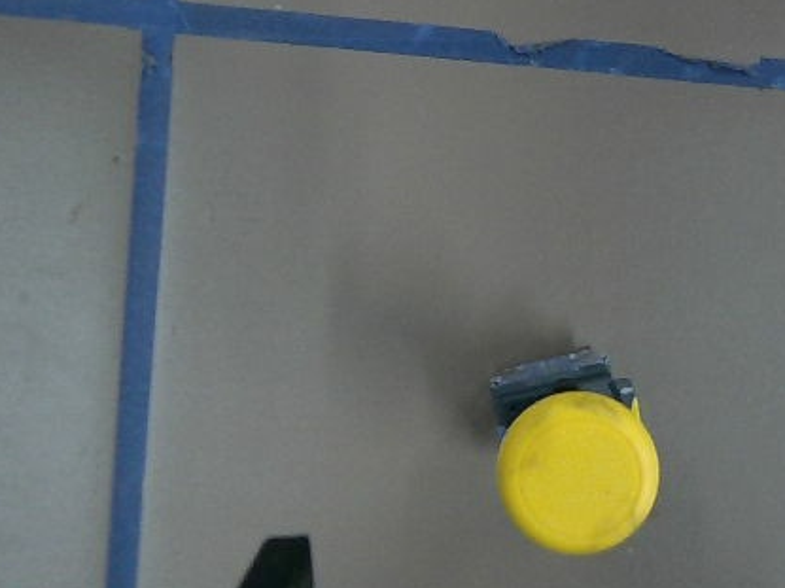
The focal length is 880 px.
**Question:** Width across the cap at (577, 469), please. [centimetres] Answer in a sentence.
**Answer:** Measured across, the cap at (577, 469) comes to 3.8 centimetres.

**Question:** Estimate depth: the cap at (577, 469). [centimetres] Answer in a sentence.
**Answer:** In this image, the depth of the cap at (577, 469) is roughly 20.7 centimetres.

